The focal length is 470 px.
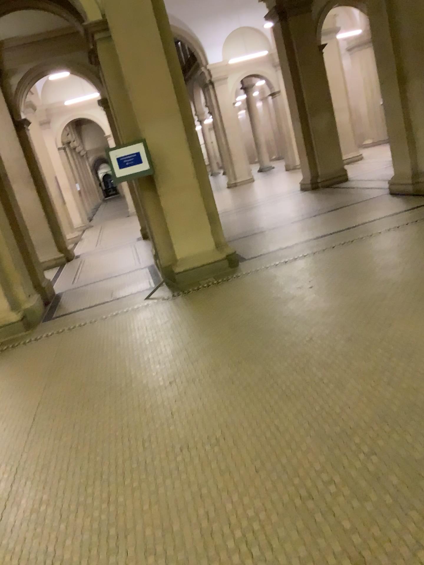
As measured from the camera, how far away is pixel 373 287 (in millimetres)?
4047

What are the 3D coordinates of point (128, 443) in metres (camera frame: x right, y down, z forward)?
(-0.47, 0.95, 2.66)

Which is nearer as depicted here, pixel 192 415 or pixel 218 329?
pixel 192 415

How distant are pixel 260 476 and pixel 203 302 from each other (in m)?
2.89

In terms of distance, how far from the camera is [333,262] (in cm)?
499

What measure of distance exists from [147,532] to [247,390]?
1115mm

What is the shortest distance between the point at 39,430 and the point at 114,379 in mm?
675

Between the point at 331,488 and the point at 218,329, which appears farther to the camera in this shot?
the point at 218,329

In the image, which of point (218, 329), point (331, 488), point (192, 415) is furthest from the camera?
point (218, 329)

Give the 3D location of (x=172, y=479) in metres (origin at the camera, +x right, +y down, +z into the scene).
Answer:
(-0.19, 0.98, 2.26)

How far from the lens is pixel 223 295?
16.2ft

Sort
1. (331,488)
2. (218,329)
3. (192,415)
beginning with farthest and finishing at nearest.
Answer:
(218,329)
(192,415)
(331,488)

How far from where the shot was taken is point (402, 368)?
2666 mm

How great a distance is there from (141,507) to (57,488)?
572 mm

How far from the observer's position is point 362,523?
1735mm

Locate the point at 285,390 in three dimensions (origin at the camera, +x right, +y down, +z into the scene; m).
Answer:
(0.44, 0.68, 2.79)

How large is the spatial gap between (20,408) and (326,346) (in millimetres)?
2290

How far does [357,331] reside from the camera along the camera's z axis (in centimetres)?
330

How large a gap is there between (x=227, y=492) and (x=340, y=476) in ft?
1.62

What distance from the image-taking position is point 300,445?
88.8 inches

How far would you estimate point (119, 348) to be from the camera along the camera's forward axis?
4.22 meters

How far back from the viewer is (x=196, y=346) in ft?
12.5
